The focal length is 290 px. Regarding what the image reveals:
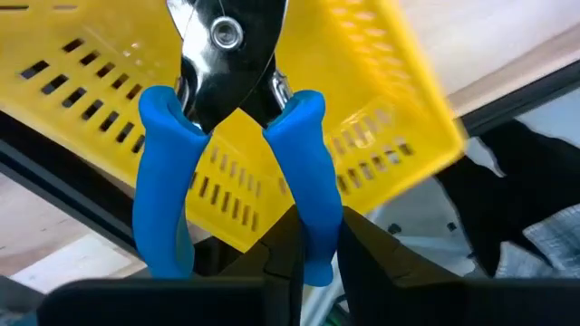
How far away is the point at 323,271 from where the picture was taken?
0.331 ft

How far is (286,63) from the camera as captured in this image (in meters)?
0.158

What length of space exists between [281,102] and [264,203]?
12.2 centimetres

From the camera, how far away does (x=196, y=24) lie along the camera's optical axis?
67mm

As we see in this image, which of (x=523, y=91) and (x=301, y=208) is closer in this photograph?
(x=301, y=208)

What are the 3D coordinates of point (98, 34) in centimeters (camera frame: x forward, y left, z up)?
(13.9, 9.3, 6.3)

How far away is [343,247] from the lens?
9.1cm

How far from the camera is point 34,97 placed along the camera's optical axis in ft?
0.357

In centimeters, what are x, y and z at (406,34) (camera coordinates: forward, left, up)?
(10.1, -3.9, 4.5)

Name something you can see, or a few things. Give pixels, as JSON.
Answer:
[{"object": "yellow mesh basket", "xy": [381, 109]}]

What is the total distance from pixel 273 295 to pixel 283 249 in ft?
0.096

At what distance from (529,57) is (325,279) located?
17.4cm

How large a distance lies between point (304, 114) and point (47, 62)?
0.114 m

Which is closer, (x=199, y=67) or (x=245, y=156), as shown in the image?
(x=199, y=67)

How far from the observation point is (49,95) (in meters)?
0.114

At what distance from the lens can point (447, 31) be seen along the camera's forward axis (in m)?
0.153

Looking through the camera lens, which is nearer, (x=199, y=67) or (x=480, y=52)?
(x=199, y=67)

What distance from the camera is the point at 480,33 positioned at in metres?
0.156
